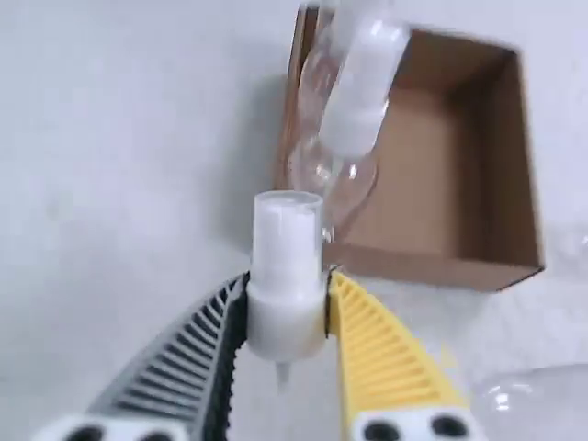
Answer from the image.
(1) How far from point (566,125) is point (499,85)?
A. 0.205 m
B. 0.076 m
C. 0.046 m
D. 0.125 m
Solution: B
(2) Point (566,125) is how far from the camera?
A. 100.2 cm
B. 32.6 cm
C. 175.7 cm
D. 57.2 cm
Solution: B
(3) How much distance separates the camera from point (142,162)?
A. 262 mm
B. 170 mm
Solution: A
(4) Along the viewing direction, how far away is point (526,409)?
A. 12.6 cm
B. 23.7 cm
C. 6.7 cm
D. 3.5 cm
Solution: B
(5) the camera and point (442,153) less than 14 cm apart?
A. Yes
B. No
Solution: B
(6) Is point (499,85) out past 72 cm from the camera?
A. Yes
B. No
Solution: B
